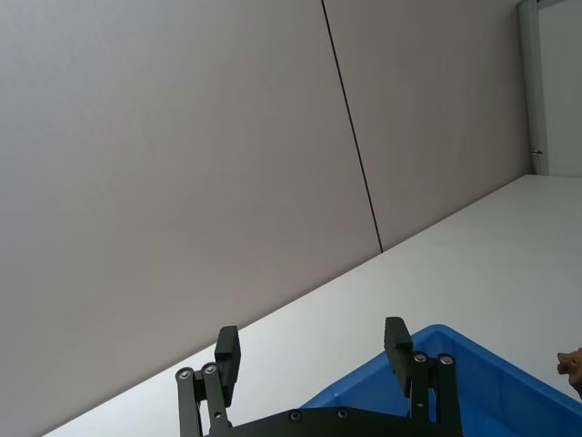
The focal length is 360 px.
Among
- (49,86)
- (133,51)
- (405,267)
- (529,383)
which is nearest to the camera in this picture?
(529,383)

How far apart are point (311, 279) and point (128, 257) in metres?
0.282

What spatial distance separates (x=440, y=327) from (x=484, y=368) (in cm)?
5.0

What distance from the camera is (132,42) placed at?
42.9cm

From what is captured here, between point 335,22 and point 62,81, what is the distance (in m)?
0.383

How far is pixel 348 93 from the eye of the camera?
57.5cm

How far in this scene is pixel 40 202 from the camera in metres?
0.408

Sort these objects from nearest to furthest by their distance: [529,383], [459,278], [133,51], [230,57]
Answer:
[529,383] < [133,51] < [230,57] < [459,278]

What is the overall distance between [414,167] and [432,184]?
0.060m

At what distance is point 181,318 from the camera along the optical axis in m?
0.500

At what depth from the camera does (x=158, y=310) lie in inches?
19.06

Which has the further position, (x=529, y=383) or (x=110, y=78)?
(x=110, y=78)

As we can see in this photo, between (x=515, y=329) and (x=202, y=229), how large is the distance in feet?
1.318

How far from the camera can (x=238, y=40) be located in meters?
0.486

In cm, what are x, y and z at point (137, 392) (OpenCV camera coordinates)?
(-20.2, 23.4, 46.3)

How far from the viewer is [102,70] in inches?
16.50

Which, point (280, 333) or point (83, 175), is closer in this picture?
point (83, 175)

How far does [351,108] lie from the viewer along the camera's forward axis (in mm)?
581

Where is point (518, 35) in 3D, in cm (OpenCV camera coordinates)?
(45.5, -35.6, 71.3)

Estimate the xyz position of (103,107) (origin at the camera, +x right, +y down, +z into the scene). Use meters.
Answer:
(-0.226, -0.125, 0.425)

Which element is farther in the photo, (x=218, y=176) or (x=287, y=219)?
(x=287, y=219)

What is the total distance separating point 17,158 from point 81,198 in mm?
74

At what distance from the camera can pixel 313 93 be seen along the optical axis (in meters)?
0.547
